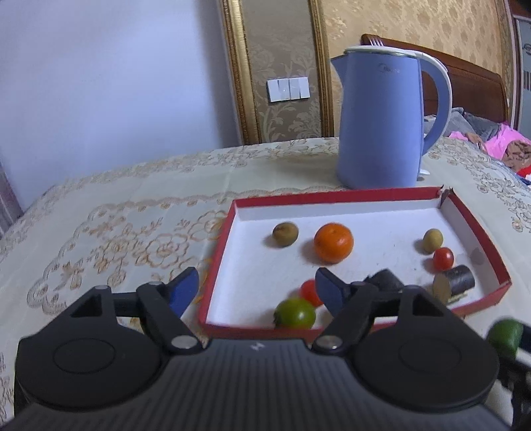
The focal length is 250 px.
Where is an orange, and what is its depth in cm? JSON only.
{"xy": [332, 240], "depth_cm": 24.5}
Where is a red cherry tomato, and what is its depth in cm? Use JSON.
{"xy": [443, 256], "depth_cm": 20.9}
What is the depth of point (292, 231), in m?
0.280
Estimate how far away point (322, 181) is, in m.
0.416
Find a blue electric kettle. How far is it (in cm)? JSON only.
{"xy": [382, 141], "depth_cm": 32.3}
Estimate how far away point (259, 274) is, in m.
0.261
